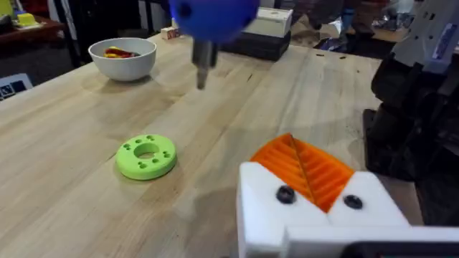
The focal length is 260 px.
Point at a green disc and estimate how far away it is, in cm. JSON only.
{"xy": [145, 154], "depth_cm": 41.7}
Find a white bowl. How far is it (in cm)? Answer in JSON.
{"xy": [123, 69], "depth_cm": 57.6}
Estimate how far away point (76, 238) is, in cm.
30.1
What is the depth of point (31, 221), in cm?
31.6
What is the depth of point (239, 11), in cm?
9.6
